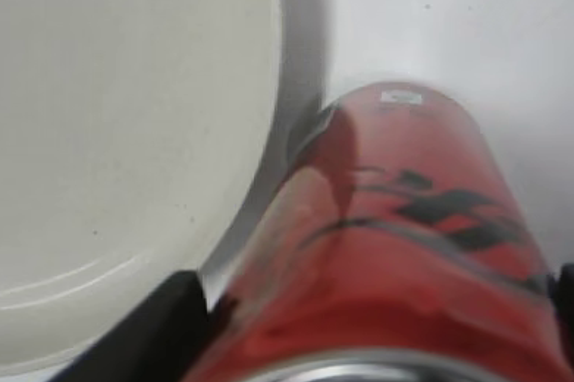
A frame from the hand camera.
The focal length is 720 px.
TCP delta to the cola at (401, 254):
right: 0cm, up: 3cm, back: 2cm
fingertips to the plate at (78, 74):
13cm
